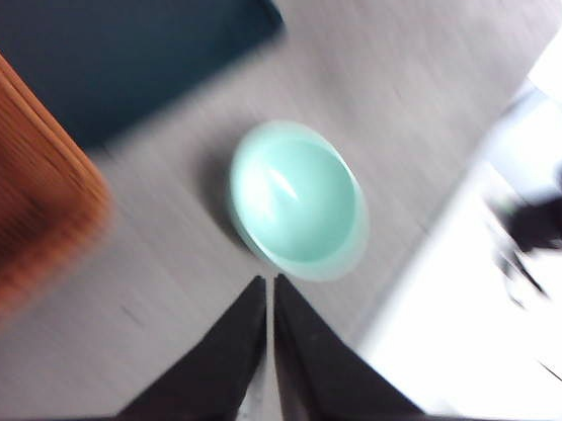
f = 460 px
<question>As a diptych made by cutting this image in two, which panel shows the part of the wicker basket at (23,197), right or left?</question>
<answer>left</answer>
<question>Splitting the photo down the middle, which half would be wrong to throw away if the part of the wicker basket at (23,197) is needed, right or left?</question>
<answer>left</answer>
